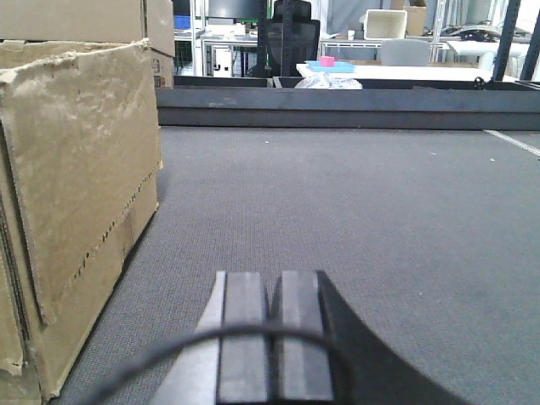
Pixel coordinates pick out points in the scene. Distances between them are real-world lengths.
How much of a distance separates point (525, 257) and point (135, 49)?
44.8 cm

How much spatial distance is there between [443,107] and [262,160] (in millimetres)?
452

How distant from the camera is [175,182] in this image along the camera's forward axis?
615 mm

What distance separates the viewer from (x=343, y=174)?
65.6 cm

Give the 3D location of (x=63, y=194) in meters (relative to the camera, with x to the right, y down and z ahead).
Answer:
(-0.129, -0.005, 0.264)

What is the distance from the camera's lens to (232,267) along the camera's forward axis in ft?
1.36

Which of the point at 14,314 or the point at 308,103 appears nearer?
the point at 14,314

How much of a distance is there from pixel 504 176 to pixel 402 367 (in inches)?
26.94

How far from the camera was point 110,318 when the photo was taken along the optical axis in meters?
0.35

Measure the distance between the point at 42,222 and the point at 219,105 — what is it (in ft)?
2.26

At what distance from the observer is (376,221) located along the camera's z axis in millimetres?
513

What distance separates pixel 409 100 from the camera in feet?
2.94

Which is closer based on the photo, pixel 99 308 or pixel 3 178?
pixel 3 178

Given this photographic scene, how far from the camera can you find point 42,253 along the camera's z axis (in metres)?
0.24

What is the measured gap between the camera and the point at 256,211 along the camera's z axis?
0.53 m

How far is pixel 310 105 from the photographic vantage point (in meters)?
0.90

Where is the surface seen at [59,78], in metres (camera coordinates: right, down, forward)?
(-0.127, -0.075, 0.254)

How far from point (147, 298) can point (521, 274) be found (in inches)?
13.96

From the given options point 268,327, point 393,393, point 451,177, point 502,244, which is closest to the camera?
point 393,393

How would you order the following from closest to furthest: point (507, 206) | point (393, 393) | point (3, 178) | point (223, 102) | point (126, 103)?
point (393, 393)
point (3, 178)
point (126, 103)
point (507, 206)
point (223, 102)

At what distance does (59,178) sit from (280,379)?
22.5cm

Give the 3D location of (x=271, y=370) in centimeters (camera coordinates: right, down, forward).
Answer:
(0.0, 3.1, 7.9)

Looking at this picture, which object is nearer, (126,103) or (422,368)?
(422,368)
